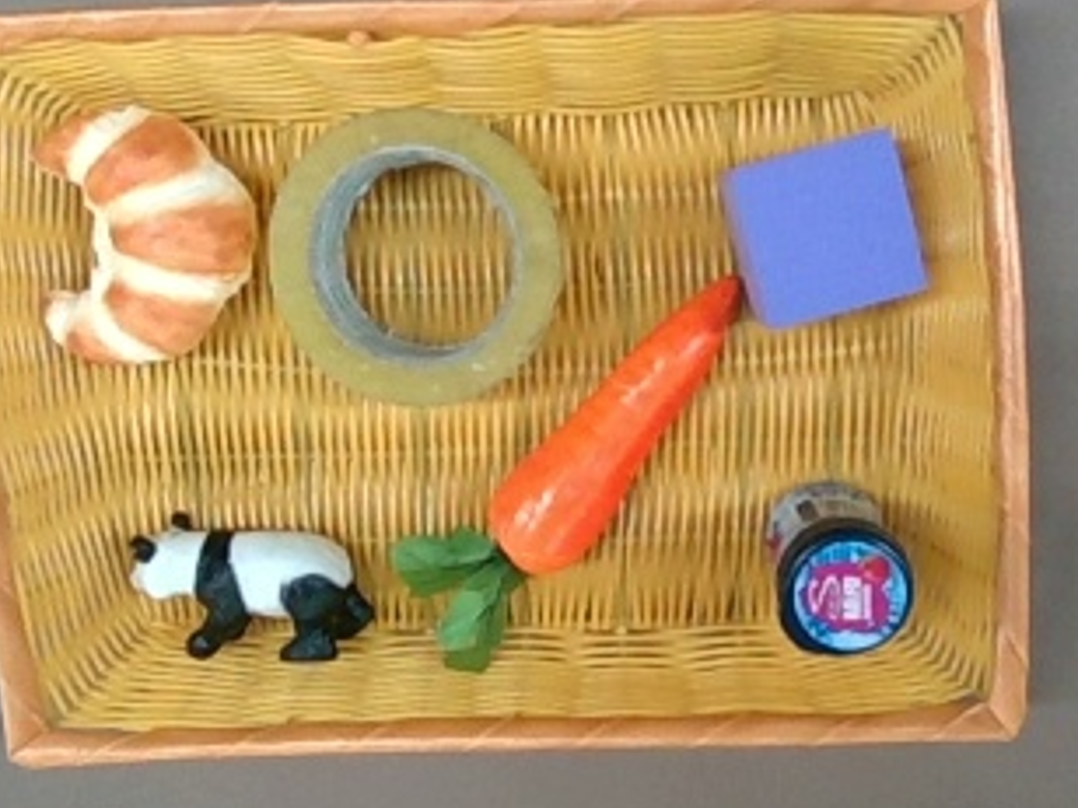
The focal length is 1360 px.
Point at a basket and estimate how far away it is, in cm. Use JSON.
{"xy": [638, 96], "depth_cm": 53.6}
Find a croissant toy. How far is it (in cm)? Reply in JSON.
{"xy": [173, 211], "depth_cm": 50.5}
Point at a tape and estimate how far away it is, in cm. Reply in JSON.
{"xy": [421, 376], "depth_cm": 51.2}
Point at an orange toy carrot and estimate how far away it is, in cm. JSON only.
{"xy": [551, 508], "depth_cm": 52.5}
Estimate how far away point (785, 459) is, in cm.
55.8
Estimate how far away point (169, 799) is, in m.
0.588
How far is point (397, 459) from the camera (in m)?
0.565
